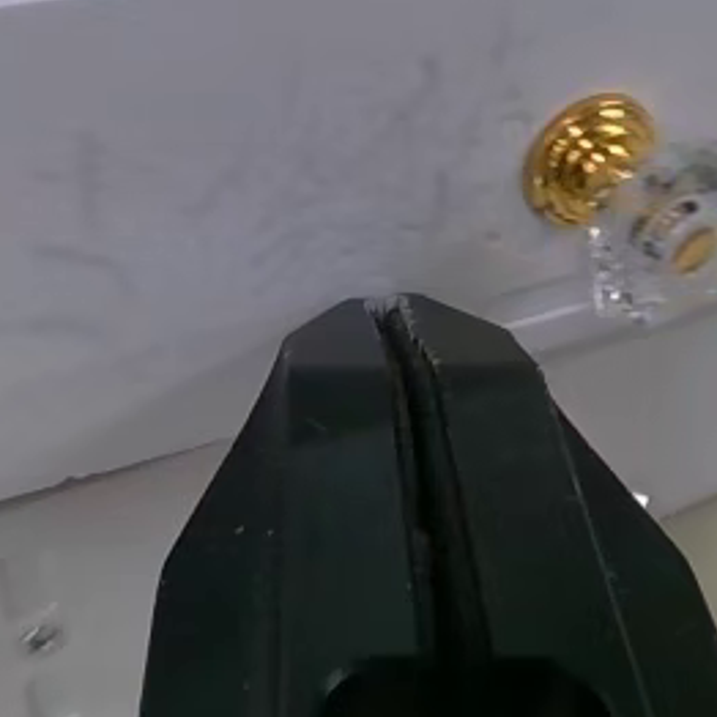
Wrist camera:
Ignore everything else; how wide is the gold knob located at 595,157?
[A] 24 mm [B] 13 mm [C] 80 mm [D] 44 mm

[B] 13 mm

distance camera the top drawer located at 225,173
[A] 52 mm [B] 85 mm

[B] 85 mm

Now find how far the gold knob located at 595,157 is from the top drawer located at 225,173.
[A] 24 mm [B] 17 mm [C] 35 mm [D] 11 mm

[C] 35 mm

